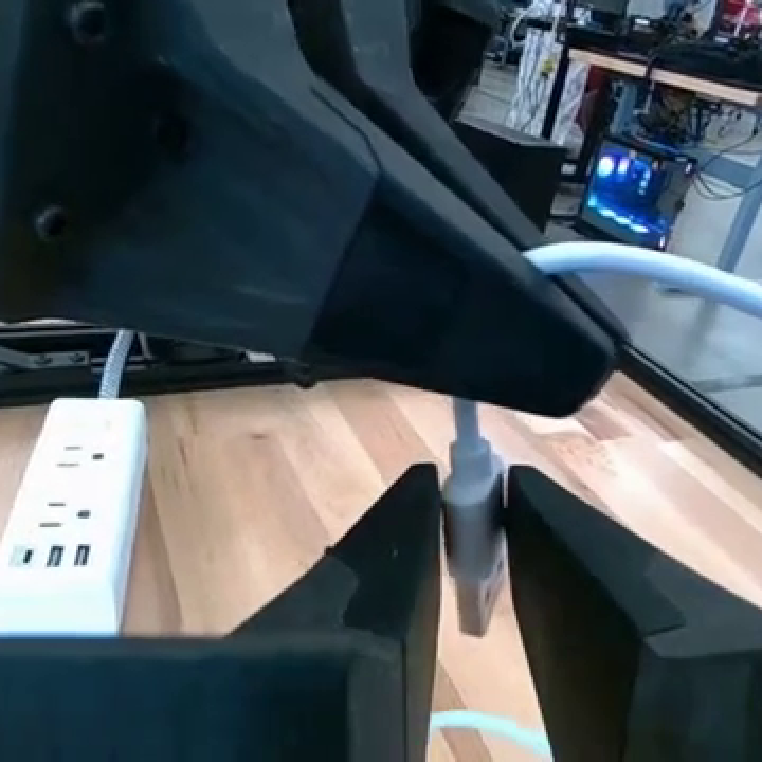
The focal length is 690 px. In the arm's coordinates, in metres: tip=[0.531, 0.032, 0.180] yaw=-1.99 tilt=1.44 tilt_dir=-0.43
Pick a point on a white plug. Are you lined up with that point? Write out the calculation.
White plug: at (473, 555)
Spot straight below the gripper: (477, 491)
Error right in the image ≈ -0.001 m
Error up in the image ≈ -0.012 m
Image right, in the arm's axes = (cos(yaw), sin(yaw)) = (cos(-1.99), sin(-1.99)) = (-0.407, -0.913)
Image up, in the arm's axes = (-sin(yaw), cos(yaw)) = (0.913, -0.407)
Move = error right × image right + error up × image up = -0.001 × (-0.407, -0.913) + (-0.012) × (0.913, -0.407) = (-0.011, 0.006) m
Goal = tip + move = (0.531, 0.032) + (-0.011, 0.006) = (0.520, 0.038) m
Length of the move = √((-0.011)² + 0.006²) = 0.013 m
Lined up (within 0.02 m)? 0.013 < 0.02, so yes
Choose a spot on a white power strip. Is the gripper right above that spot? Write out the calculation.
White power strip: at (66, 519)
Spot straight below the gripper: (477, 491)
Error right in the image ≈ -0.144 m
Error up in the image ≈ 0.144 m, after correcting for the viewing angle (in raw pixels, the point is below the landing spot)
Image right, in the arm's axes = (cos(yaw), sin(yaw)) = (cos(-1.99), sin(-1.99)) = (-0.407, -0.913)
Image up, in the arm's axes = (-sin(yaw), cos(yaw)) = (0.913, -0.407)
Move = error right × image right + error up × image up = -0.144 × (-0.407, -0.913) + 0.144 × (0.913, -0.407) = (0.190, 0.073) m
Goal = tip + move = (0.531, 0.032) + (0.190, 0.073) = (0.721, 0.105) m
Length of the move = √(0.190² + 0.073²) = 0.204 m
Lined up (within 0.02 m)? 0.204 ≥ 0.02, so no
